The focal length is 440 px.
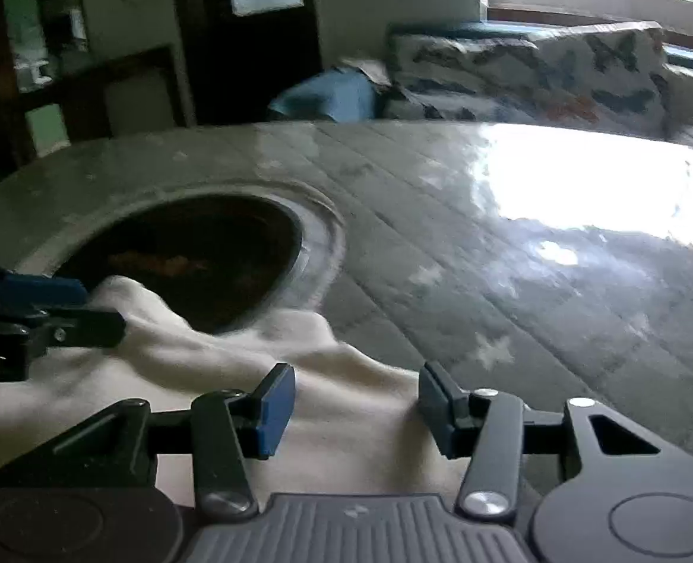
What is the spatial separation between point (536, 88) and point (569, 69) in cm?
16.1

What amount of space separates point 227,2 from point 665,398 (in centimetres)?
280.3

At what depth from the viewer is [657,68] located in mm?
1250

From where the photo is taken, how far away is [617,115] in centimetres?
137.0

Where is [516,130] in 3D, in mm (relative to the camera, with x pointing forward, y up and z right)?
(473, 179, 202)

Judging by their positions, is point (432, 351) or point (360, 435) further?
point (432, 351)

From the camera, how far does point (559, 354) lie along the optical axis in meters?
0.196

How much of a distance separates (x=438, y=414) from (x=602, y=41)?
5.923 ft

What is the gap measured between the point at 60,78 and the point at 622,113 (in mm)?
2942

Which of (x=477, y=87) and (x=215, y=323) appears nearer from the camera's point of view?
(x=215, y=323)

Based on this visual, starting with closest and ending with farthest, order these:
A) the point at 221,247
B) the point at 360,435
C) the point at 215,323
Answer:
the point at 360,435 < the point at 215,323 < the point at 221,247

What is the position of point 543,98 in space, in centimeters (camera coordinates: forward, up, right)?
(146.2, 69.9, 75.7)

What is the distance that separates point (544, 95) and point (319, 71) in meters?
1.147

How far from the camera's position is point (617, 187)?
33.4cm

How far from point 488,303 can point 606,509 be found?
0.194 metres

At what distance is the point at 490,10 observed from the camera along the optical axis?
1747 mm

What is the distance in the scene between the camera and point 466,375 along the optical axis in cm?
19.6

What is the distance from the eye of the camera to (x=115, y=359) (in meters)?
0.192

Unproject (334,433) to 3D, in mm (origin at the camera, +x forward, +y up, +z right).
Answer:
(155, -56, -5)

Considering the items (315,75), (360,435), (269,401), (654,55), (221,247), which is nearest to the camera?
(269,401)

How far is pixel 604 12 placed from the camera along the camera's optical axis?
1766mm

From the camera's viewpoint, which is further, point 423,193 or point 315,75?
point 315,75

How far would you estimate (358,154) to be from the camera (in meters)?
0.443
